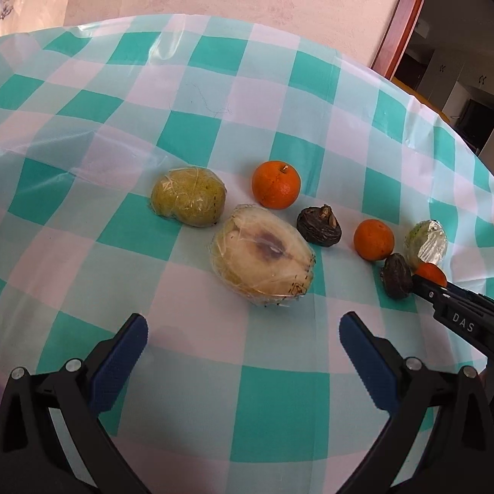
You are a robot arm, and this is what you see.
Question: In this wrist-camera shot, is the orange seen at (275, 181) to the right or the left of the green fruit seen at (191, 196)?
Answer: right

Question: Is the orange seen at (275, 181) narrow enough to fit in the gripper, which opens to 9 centimetres? Yes or no?
Answer: yes

Question: As seen in the frame, should the orange seen at (275, 181) be carried up or down to reach the plastic-wrapped halved apple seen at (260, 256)?
Answer: down

Question: Is the plastic-wrapped halved apple over 14 centimetres across? Yes or no?
Answer: no

Question: If someone dragged the plastic-wrapped halved apple to the orange seen at (275, 181), would that drag bring the object closer to the camera or farther from it?
Answer: farther

